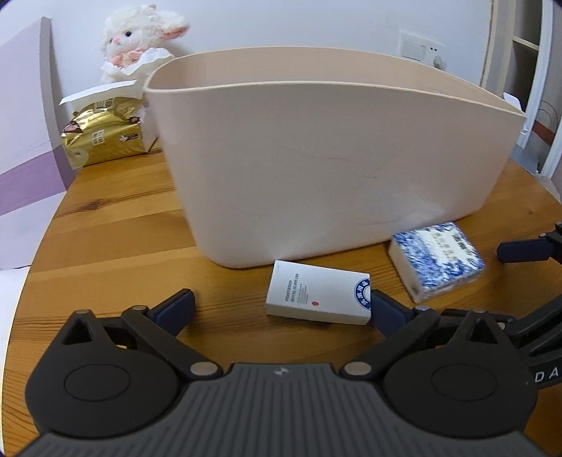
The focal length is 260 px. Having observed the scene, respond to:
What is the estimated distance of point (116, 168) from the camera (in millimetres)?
279

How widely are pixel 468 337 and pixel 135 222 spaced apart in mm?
243

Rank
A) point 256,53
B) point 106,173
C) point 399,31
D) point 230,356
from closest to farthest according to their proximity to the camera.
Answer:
point 230,356 < point 256,53 < point 106,173 < point 399,31

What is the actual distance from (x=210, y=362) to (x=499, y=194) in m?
0.367

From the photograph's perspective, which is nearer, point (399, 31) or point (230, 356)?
point (230, 356)

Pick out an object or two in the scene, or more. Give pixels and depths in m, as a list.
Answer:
- white plush lamb (139,42): 0.287 m
- large beige plastic tub (327,151): 0.108 m
- flat white rectangular cardboard box (318,297): 0.141 m
- gold foil packet (104,139): 0.271 m
- round wooden table (116,225): 0.205 m

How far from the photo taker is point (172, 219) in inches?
8.30

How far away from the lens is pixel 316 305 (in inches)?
5.40

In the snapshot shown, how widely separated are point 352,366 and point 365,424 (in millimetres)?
21

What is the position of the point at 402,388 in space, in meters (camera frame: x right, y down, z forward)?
(0.028, 0.037, 0.049)

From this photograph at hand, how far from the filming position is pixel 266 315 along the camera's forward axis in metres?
0.150

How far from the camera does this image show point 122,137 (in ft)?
0.909

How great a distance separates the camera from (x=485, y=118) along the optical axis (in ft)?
0.367

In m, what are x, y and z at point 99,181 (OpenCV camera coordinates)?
(-0.225, -0.059, 0.262)

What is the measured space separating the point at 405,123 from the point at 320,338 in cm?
12.1

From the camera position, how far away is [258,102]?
8.6cm

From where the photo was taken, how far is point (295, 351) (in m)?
0.135

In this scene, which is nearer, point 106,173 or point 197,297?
point 197,297
